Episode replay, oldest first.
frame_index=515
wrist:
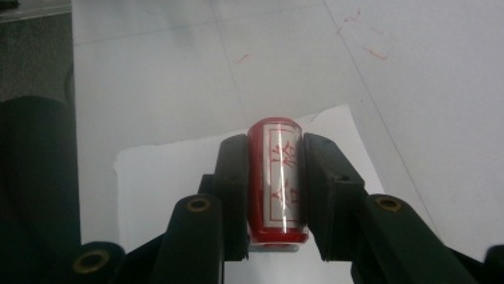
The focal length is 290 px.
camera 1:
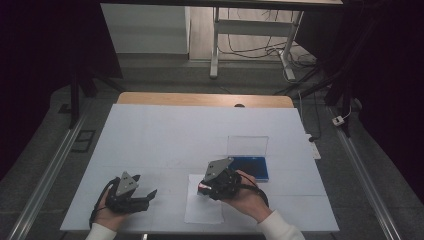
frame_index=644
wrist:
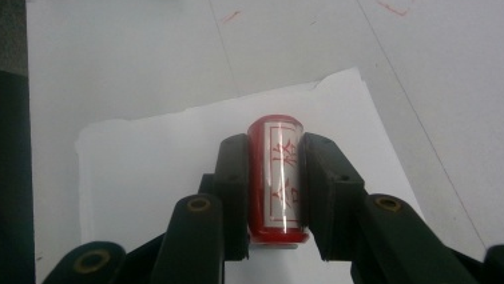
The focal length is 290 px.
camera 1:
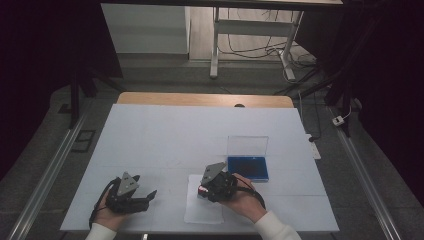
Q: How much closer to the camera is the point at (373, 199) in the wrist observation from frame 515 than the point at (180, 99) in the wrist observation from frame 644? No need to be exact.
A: 8 centimeters
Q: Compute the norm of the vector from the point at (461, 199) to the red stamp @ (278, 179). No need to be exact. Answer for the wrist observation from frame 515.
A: 15 centimeters
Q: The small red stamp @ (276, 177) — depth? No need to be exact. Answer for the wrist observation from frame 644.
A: 9 centimeters
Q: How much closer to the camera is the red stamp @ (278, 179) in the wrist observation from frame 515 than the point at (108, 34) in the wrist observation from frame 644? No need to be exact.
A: 8 centimeters
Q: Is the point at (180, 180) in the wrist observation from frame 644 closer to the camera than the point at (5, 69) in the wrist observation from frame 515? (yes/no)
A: Yes
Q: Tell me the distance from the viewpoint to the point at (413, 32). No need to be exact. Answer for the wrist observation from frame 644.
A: 18 centimeters
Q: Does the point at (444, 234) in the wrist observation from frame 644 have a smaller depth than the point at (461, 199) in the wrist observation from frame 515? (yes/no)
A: Yes
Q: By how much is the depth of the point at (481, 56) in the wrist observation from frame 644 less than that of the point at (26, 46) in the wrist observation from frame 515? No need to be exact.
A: 84 centimeters
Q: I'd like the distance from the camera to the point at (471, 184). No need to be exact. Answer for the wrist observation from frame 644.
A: 15 centimeters
